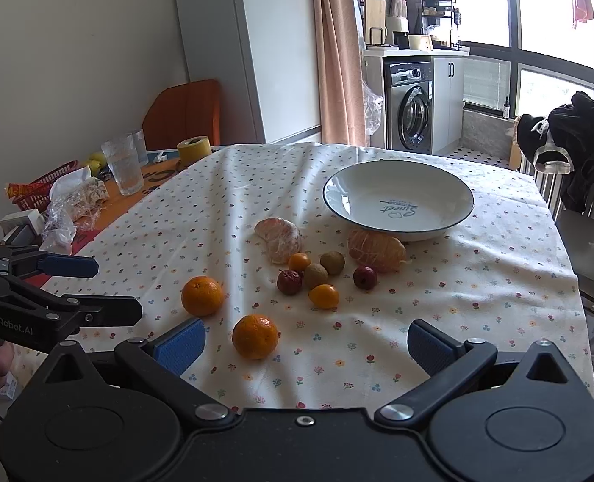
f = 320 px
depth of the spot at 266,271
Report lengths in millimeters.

364 millimetres

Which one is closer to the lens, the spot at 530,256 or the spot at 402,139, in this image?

the spot at 530,256

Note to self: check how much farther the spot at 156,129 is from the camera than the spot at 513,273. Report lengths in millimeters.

1028 millimetres

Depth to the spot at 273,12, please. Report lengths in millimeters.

1000 millimetres

